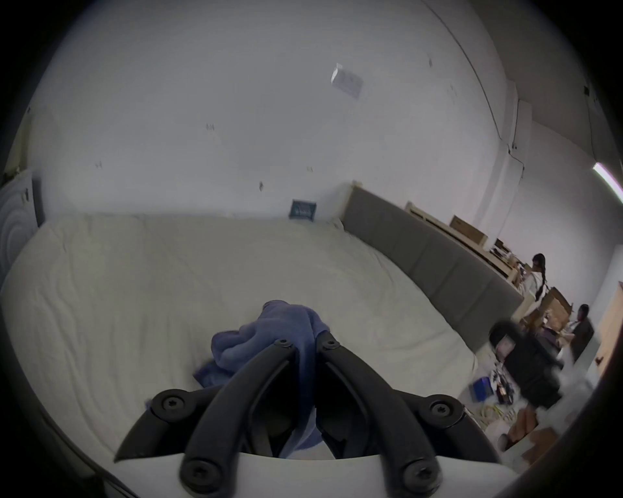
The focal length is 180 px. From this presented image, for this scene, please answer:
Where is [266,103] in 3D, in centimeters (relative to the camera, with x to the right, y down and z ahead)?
(-23.0, -75.1, 73.2)

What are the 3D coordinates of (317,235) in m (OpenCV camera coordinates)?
(0.032, -0.076, 0.989)

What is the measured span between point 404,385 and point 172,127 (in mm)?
1312

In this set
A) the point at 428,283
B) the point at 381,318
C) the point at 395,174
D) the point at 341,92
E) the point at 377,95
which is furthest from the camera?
the point at 395,174

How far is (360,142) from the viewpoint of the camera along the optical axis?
1100mm

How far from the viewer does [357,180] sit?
1.26m

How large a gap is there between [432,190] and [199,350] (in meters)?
2.36

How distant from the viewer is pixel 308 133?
92.3 centimetres

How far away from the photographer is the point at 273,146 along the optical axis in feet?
2.91

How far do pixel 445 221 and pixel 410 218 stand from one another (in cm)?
181.8

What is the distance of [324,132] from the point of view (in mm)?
960

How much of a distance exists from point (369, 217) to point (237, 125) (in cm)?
86.2

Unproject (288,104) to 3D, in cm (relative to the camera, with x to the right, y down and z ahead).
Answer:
(-12.2, -77.5, 78.1)

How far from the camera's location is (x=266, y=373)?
0.207 feet

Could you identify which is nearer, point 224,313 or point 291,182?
point 224,313

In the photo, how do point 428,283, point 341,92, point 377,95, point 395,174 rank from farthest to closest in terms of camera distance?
point 395,174 → point 377,95 → point 341,92 → point 428,283

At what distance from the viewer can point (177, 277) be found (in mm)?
447

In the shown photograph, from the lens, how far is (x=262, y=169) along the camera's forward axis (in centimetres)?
92.8

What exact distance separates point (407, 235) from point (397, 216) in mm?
119

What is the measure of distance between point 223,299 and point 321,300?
0.951ft

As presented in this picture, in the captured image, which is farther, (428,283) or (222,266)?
(428,283)

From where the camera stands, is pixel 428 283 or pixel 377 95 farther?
pixel 377 95

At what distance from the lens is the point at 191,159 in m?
0.72
